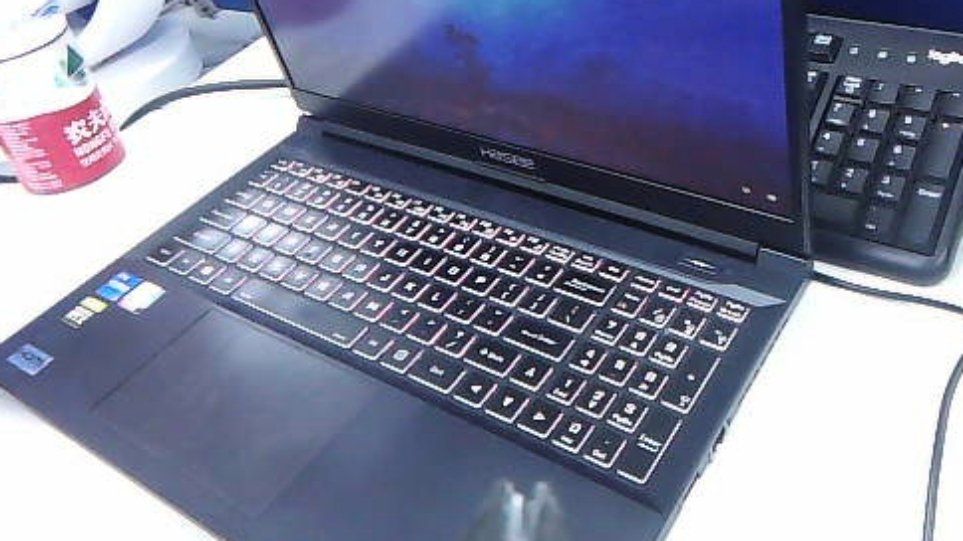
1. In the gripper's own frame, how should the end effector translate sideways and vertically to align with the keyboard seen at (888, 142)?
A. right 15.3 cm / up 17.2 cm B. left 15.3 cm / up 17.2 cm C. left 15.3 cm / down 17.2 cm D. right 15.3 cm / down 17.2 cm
D. right 15.3 cm / down 17.2 cm
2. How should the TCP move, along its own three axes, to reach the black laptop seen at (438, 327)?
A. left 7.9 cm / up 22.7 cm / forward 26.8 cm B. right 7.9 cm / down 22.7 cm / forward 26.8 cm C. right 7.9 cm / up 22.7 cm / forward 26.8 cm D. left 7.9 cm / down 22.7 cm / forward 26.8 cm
D. left 7.9 cm / down 22.7 cm / forward 26.8 cm
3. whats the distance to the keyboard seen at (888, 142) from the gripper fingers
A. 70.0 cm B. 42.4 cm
B. 42.4 cm
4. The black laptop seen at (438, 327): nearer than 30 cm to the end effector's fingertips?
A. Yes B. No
B. No
